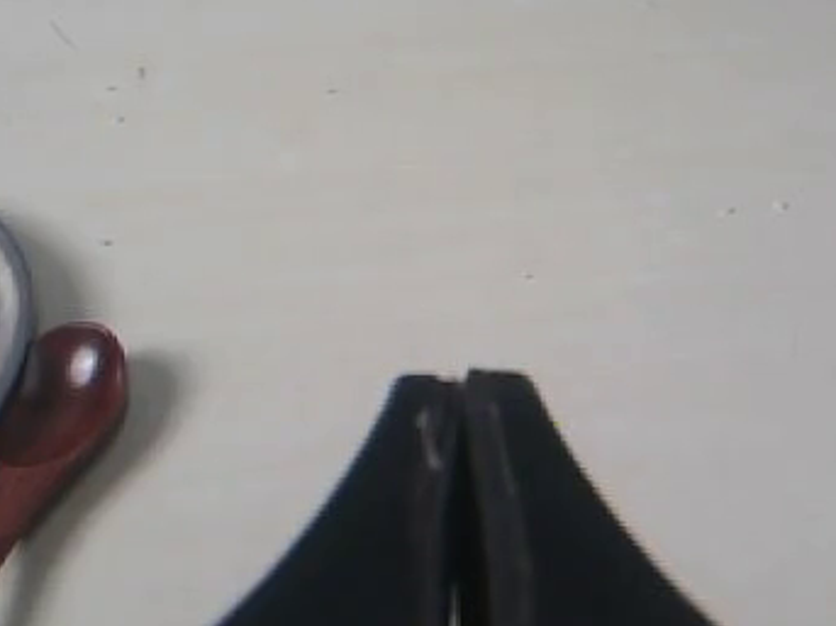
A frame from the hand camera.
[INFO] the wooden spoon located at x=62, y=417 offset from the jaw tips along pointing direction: 190 mm.
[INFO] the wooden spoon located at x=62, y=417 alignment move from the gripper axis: 112 mm left, then 120 mm down.
